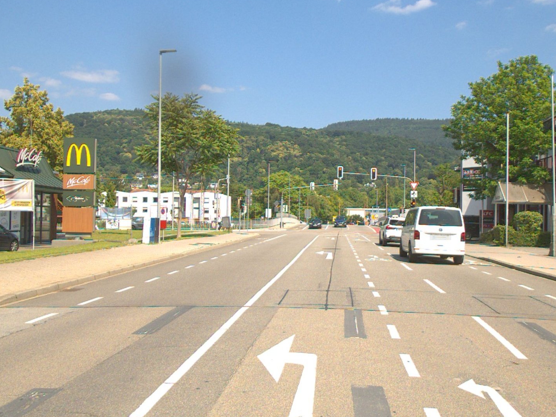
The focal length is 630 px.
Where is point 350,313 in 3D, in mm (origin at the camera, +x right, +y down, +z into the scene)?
(1155, 1592, 9931)

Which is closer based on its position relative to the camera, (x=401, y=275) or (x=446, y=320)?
(x=446, y=320)

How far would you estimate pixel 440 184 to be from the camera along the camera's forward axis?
2519 inches

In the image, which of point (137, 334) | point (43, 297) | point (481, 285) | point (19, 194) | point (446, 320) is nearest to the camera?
point (137, 334)

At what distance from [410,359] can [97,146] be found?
2504cm

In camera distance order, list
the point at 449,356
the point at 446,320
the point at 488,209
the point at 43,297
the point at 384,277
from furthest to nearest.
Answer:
the point at 488,209 > the point at 384,277 > the point at 43,297 > the point at 446,320 > the point at 449,356

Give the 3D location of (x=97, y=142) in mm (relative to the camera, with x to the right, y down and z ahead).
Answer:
(-8390, -2943, 29448)

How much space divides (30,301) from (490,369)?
870cm

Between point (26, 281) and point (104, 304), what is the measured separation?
3829 mm

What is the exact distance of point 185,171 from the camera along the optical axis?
40.8 meters

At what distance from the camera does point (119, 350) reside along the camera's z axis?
7391 millimetres

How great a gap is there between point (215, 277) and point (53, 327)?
7088 mm

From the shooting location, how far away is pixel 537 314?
10539 mm

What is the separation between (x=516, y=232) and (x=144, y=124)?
22.5m

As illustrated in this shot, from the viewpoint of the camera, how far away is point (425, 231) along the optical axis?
21684mm

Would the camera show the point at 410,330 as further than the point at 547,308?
No

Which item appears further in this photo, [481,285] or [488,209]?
[488,209]

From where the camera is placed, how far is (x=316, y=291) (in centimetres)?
1264

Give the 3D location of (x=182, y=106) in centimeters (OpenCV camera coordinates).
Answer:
(-596, -605, 3952)

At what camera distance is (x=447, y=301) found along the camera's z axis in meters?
11.7

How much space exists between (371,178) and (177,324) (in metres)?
51.0

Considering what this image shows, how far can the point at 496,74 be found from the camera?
4063 cm

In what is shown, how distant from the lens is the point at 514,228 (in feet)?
129
